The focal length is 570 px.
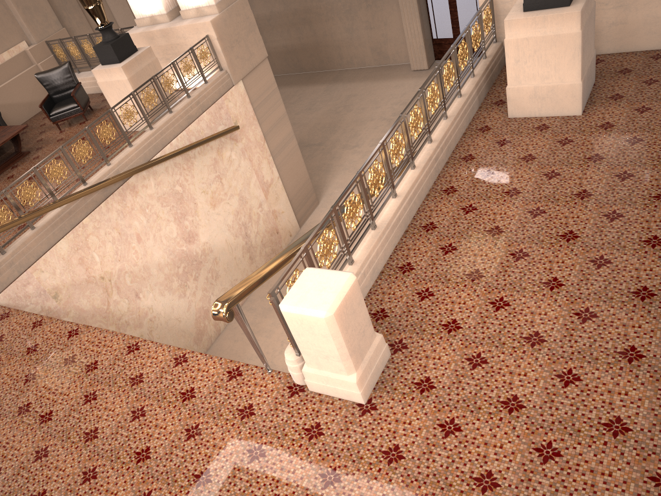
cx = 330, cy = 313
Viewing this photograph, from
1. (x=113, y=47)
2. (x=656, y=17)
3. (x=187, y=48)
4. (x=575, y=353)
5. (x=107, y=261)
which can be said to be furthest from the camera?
(x=187, y=48)

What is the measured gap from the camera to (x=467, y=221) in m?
4.82

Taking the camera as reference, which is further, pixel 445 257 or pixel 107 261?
pixel 107 261

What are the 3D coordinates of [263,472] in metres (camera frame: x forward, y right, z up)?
(3.59, -0.42, -1.01)

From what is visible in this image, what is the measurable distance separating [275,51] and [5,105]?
871 cm

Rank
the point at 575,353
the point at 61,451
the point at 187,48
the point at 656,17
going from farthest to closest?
the point at 187,48
the point at 656,17
the point at 61,451
the point at 575,353

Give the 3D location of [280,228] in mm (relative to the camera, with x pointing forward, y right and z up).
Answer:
(10415, -916, 1556)

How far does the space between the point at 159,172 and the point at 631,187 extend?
590 centimetres

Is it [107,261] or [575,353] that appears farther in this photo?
[107,261]

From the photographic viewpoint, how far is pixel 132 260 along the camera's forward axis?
7686 mm

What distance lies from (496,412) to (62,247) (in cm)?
556

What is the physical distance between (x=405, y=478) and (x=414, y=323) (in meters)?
1.24

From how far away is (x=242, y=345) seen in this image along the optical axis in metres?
9.07

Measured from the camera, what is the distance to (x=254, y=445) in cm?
376

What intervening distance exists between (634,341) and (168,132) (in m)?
6.63

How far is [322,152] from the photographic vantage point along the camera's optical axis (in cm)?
1297

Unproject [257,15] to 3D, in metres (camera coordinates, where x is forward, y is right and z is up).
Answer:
(16.29, -2.10, 8.52)

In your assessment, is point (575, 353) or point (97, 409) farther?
point (97, 409)

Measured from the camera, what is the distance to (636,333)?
3544mm

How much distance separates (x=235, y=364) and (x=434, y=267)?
1739mm

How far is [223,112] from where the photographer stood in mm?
8768

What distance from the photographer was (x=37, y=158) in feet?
29.8

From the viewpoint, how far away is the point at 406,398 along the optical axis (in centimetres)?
369
